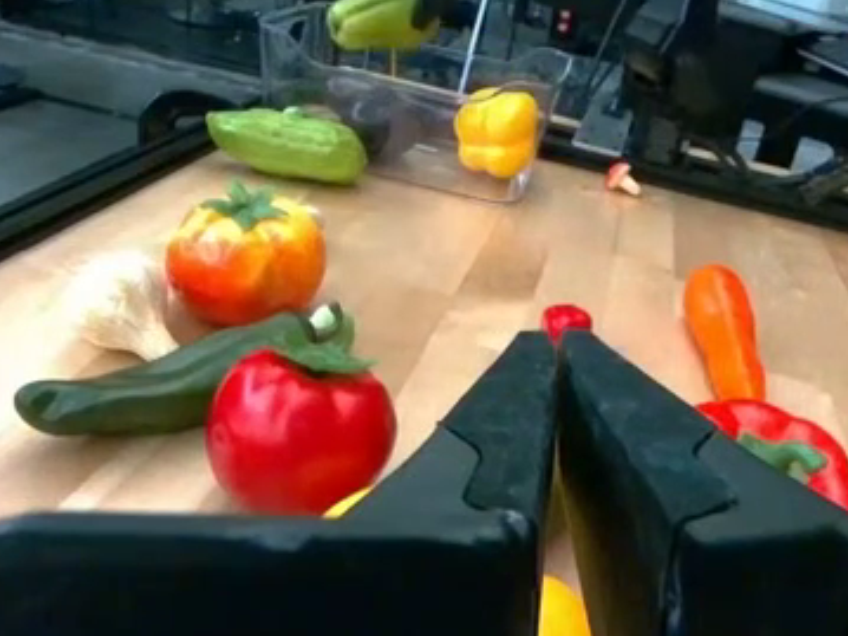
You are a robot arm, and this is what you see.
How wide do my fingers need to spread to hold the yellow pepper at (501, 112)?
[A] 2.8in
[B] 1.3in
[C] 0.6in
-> A
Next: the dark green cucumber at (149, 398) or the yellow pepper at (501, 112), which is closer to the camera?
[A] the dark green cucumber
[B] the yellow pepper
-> A
